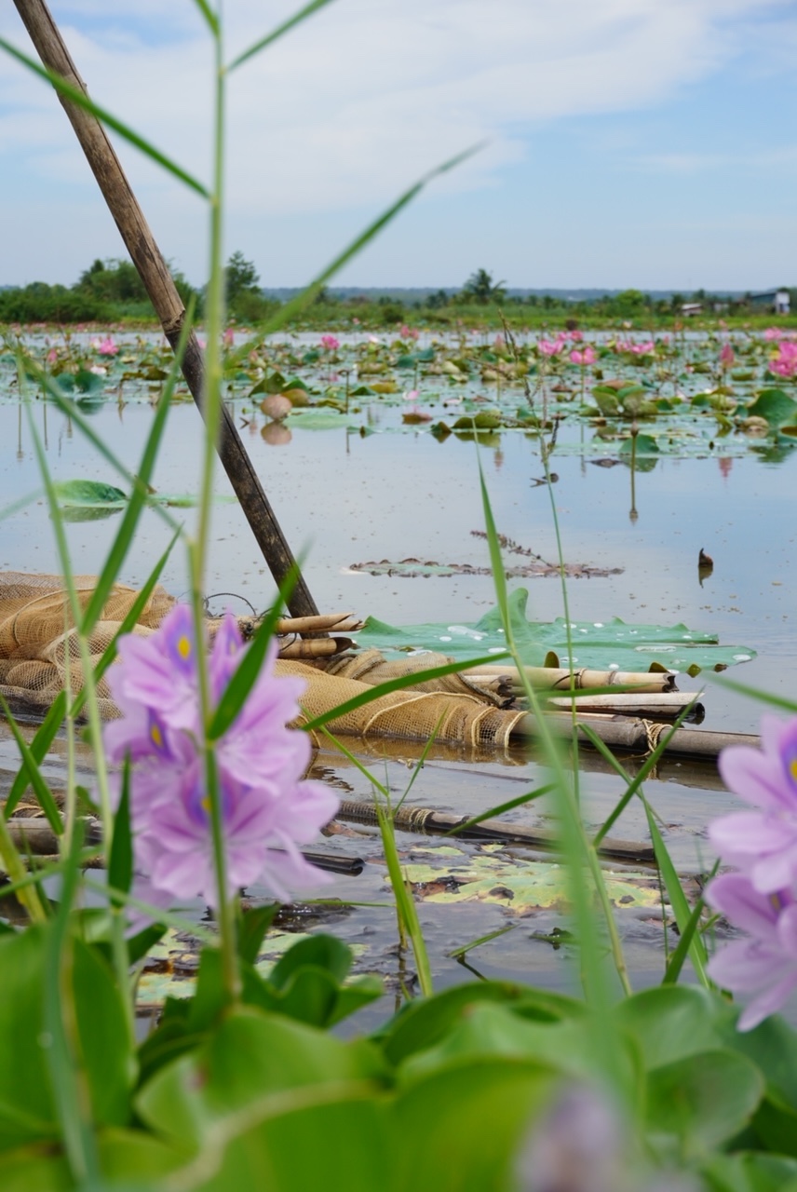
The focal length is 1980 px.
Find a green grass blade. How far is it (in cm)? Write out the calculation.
Position in the image: (395, 688)
Opposite edges: (302, 726), (502, 655)
Apparent span = √((502 − 302)² + (726 − 655)²) = 212 px
Physical span ≈ 13.7 cm
Distance from the camera = focal length × physical span / apparent span = 1980 × 13.7 / 212 = 128.0 cm
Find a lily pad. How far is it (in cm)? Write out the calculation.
Position in the image: (555, 634)
Opposite edges: (355, 634), (752, 652)
Apparent span = √((752 − 355)² + (652 − 634)²) = 397 px
Physical span ≈ 65.2 cm
Distance from the camera = focal length × physical span / apparent span = 1980 × 65.2 / 397 = 325.2 cm
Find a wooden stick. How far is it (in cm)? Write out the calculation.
Position in the image: (487, 830)
Opposite edges: (340, 808), (655, 854)
Apparent span = √((655 − 340)² + (854 − 808)²) = 318 px
Physical span ≈ 35.5 cm
Distance from the camera = focal length × physical span / apparent span = 1980 × 35.5 / 318 = 221.0 cm
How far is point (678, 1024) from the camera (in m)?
1.152
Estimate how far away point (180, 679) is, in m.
1.125
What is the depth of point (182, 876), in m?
1.115
